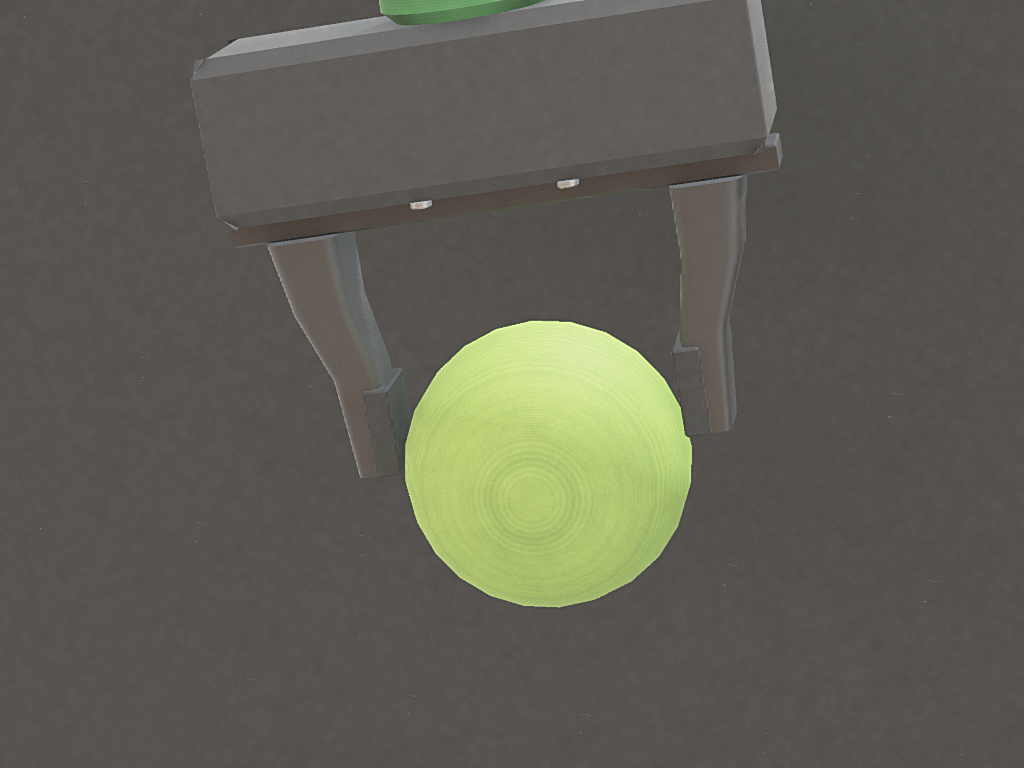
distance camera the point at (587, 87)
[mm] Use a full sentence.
In camera coordinates, the point at (587, 87) has a depth of 679 mm.
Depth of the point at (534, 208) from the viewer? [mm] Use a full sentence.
The point at (534, 208) has a depth from the camera of 860 mm.
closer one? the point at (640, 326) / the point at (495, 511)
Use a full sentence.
Of the point at (640, 326) and the point at (495, 511), the shallower in depth is the point at (495, 511).
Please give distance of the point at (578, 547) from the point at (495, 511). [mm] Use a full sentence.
Measured in 3D, the distance from the point at (578, 547) to the point at (495, 511) is 20 mm.
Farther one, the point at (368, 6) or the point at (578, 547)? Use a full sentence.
Between the point at (578, 547) and the point at (368, 6), the one that lies farther from the camera is the point at (368, 6).
